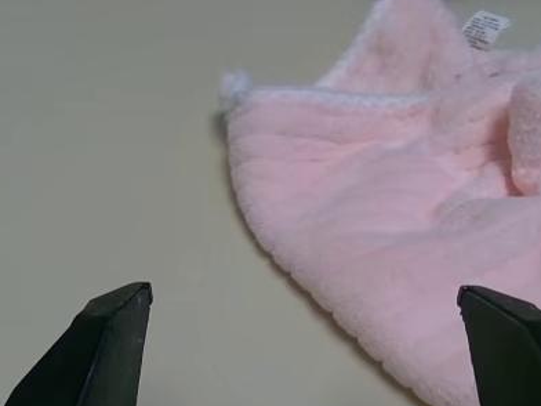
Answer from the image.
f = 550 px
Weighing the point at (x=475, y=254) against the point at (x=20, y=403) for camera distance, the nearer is the point at (x=20, y=403).
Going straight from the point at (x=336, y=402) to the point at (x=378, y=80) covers 21.1 centimetres.
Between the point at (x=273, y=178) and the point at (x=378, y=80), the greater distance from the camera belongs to the point at (x=378, y=80).
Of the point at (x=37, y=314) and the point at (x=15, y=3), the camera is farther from the point at (x=15, y=3).
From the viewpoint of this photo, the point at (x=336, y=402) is 19.0 centimetres away.
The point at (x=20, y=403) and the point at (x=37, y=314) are 16.4 centimetres apart.
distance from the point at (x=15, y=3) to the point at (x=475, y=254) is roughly 43.3 centimetres
